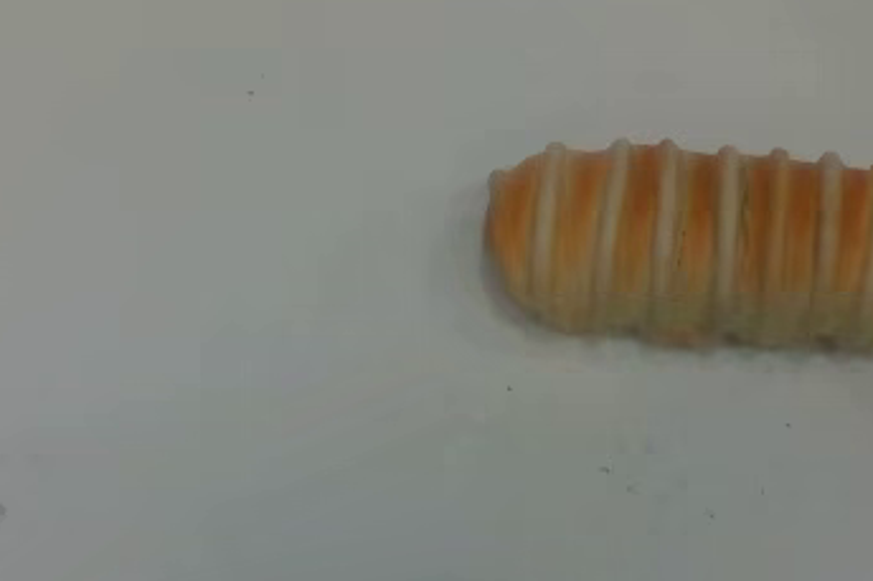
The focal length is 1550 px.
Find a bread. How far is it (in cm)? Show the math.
Location: (661, 242)
Opposite edges: (716, 341), (729, 149)
Size in the image = sqrt((729 - 716)^2 + (341 - 149)^2) = 192 px
True size: about 5.6 cm
Depth = focal length * true size / size in the image = 1550 * 5.6 / 192 = 45.2 cm
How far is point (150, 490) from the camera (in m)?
0.452
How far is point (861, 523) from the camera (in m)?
0.440
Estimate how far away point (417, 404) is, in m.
0.465
